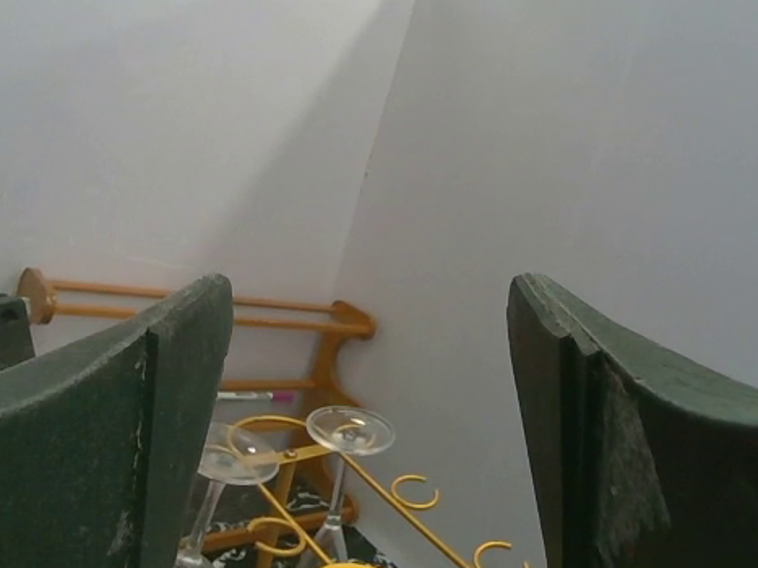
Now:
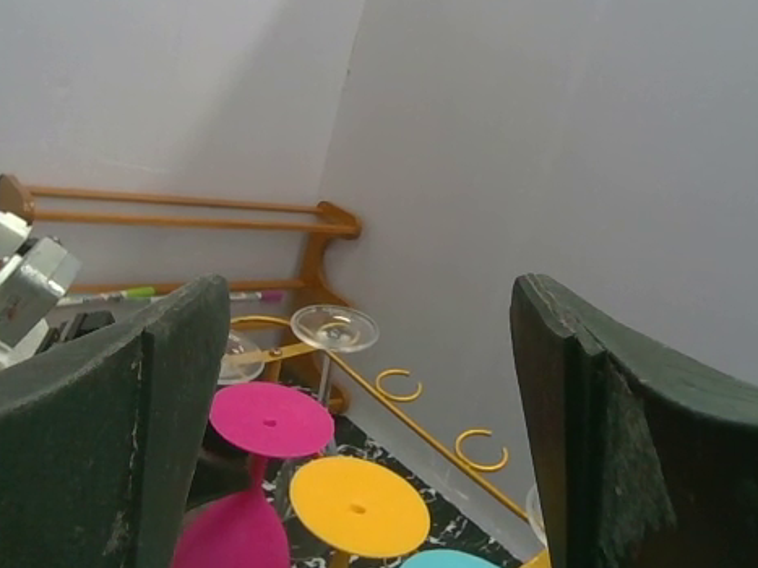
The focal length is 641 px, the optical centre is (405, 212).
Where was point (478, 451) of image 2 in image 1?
[497, 566]
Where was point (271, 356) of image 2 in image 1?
[286, 457]
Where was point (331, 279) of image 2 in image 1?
[344, 381]
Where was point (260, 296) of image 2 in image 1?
[272, 396]
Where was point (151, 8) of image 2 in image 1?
[182, 113]
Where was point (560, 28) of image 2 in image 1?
[572, 134]
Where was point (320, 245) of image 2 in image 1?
[333, 346]
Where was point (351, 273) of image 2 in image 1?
[364, 374]
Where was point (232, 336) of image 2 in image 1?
[244, 436]
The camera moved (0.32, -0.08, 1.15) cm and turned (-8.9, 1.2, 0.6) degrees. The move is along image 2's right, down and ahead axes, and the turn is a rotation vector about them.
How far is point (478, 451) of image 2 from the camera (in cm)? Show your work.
Match in image 1: (497, 566)
Lens distortion: small
With the camera's turn undone = (497, 566) rotated by (8.9, -1.2, -0.6) degrees = (480, 444)
Disparity in y = 444 - 451 = -7 px, too small to triangulate
Estimated depth ≈ 88.5 cm
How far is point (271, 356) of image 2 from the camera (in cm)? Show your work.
Match in image 1: (286, 457)
Lens distortion: small
With the camera's turn undone = (286, 457) rotated by (8.9, -1.2, -0.6) degrees = (280, 350)
Disparity in x = 280 - 271 = 9 px, too small to triangulate
Estimated depth ≈ 46.0 cm
